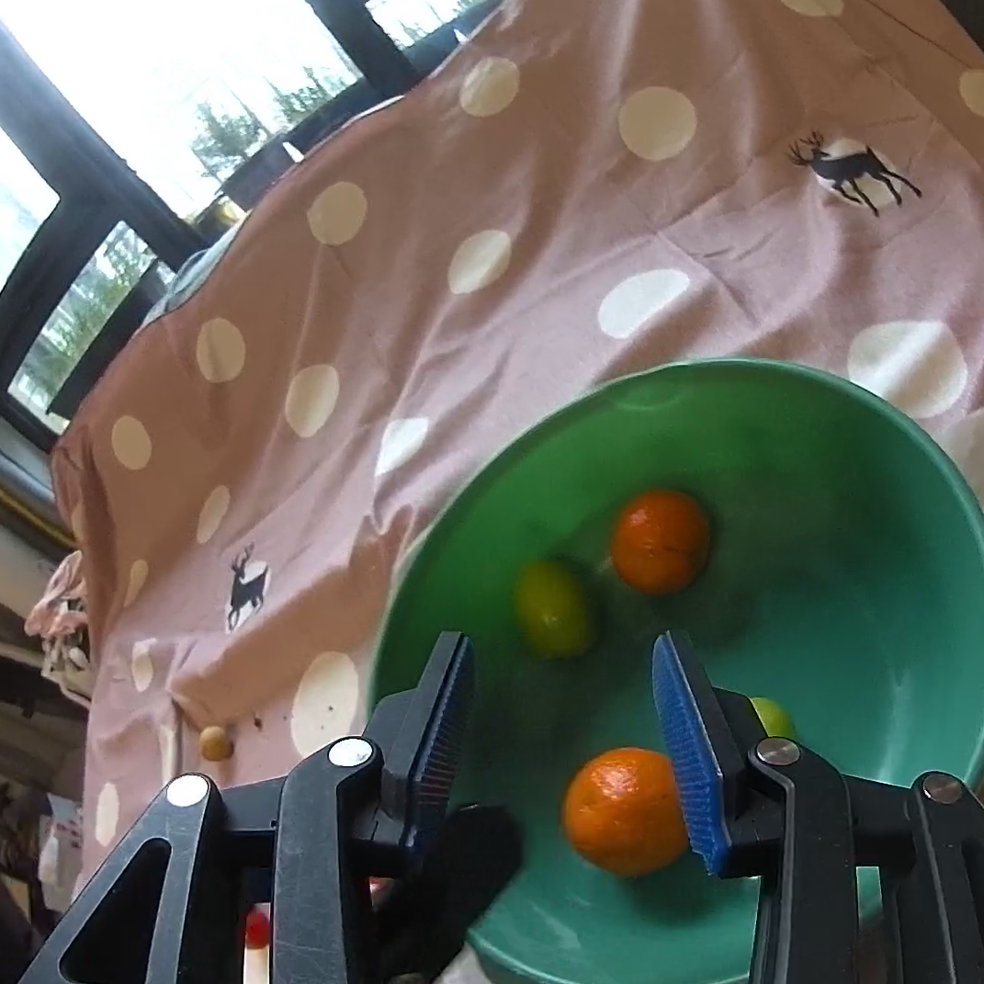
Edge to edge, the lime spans 3.0 centimetres.
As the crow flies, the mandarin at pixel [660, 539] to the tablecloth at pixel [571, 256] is 29.9 centimetres.
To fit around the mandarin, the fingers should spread 4.1 centimetres.
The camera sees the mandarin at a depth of 21.9 centimetres.
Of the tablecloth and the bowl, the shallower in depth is the bowl.
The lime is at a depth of 22.5 centimetres.
